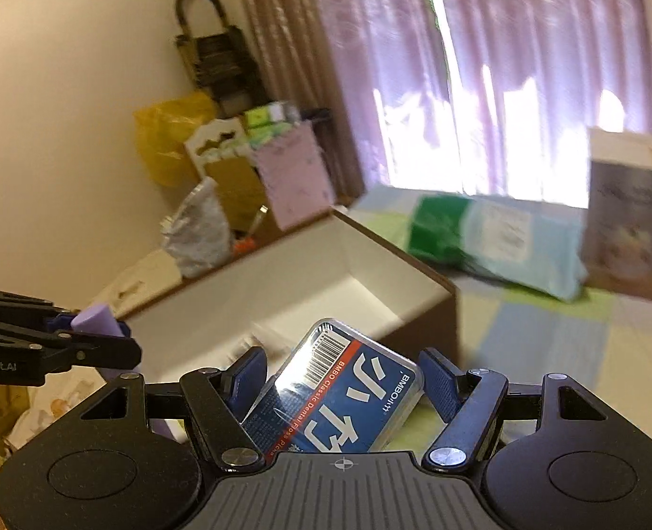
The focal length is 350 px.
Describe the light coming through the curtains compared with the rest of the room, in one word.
Brighter
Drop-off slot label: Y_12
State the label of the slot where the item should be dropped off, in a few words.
Slot Y_12
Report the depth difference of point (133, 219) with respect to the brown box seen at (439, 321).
1237 mm
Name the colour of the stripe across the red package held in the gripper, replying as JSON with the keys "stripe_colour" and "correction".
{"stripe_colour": "red-orange", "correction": "The package in the gripper is mainly dark blue, not red."}
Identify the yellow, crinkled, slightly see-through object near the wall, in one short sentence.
It looks like a yellow plastic bag.
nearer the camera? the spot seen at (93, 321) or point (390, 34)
the spot seen at (93, 321)
